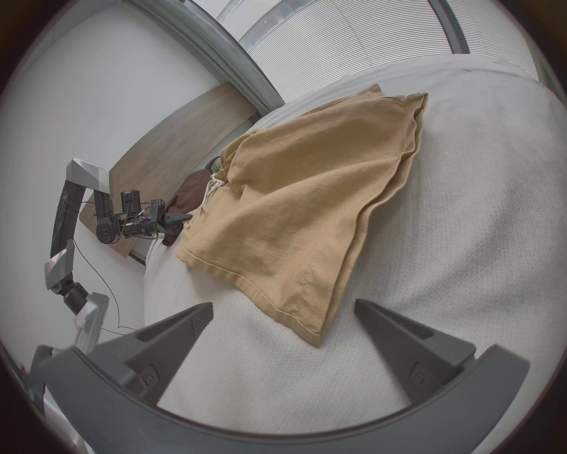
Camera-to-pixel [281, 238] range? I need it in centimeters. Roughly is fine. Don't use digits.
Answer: Thirteen centimetres
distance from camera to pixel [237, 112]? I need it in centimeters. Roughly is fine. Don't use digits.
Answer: One hundred seven centimetres
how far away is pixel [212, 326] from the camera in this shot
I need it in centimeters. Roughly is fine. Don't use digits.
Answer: Twelve centimetres
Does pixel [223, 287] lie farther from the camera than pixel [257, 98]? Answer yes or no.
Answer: No
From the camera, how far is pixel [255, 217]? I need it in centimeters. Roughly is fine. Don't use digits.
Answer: Thirteen centimetres
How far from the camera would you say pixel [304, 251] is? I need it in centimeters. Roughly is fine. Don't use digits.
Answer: Eleven centimetres
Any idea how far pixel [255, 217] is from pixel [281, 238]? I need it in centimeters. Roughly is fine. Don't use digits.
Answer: Three centimetres
